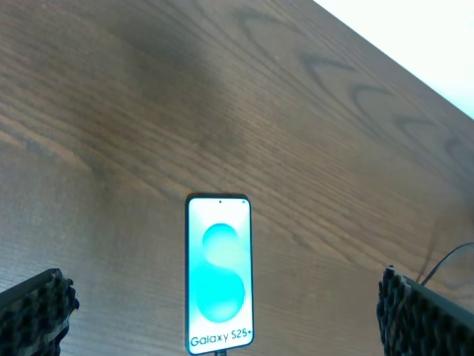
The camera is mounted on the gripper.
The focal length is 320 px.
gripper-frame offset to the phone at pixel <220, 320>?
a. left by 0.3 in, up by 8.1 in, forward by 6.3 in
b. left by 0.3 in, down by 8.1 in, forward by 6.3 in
b.
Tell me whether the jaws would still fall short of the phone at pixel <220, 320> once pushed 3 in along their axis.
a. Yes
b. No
a.
